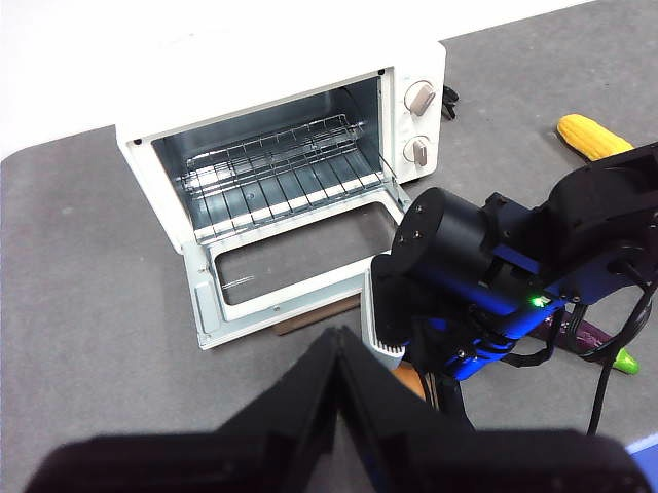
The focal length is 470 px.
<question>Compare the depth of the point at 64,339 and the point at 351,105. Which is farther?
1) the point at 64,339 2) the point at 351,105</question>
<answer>2</answer>
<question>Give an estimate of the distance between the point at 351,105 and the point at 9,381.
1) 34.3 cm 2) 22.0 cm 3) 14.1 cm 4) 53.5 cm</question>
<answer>4</answer>
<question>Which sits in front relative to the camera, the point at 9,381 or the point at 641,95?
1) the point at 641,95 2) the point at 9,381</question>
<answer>2</answer>
